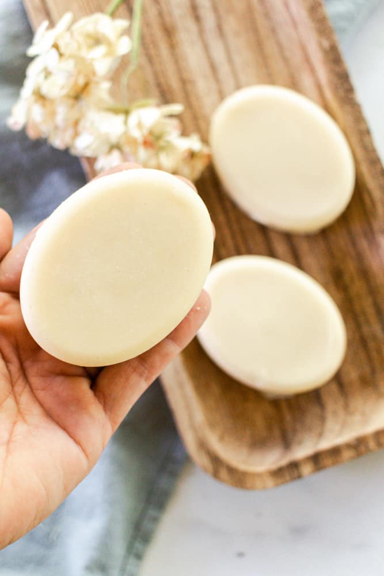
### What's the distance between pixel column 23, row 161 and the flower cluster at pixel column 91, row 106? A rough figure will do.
0.09 m

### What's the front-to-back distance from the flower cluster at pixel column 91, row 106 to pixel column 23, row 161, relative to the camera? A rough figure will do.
0.08 m

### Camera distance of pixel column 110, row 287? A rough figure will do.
0.38 m

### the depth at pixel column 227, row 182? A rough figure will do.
0.51 m

